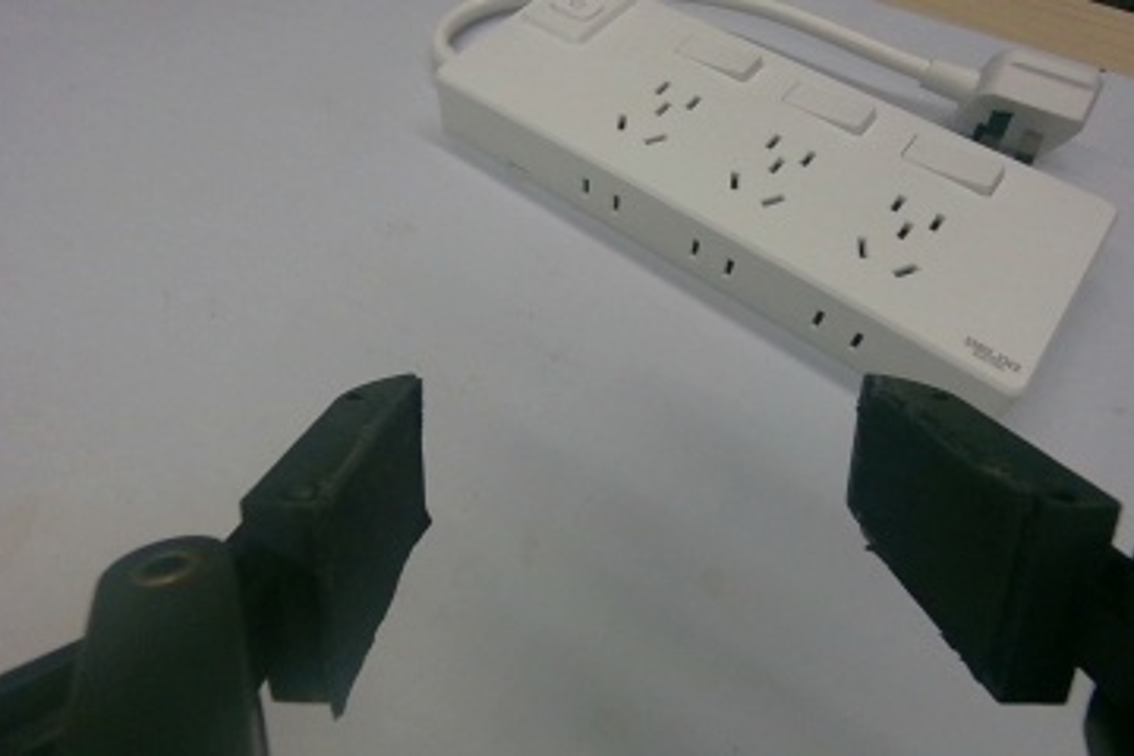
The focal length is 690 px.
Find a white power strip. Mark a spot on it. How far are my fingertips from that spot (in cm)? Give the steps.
Where the fingertips would meet: at (629, 417), depth ≈ 11.2 cm
White power strip: at (773, 190), depth ≈ 21.1 cm
Forward = object depth − fingertip depth = 21.1 − 11.2 = 9.9 cm
Right of the fingertips ≈ 5.2 cm
Down from the fingertips ≈ -6.4 cm
Total distance = √(forward² + right² + down²) = √(9.9² + 5.2² + (-6.4)²) = 12.9 cm
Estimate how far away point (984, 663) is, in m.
0.074
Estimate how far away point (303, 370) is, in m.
0.207
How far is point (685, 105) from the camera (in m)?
0.231
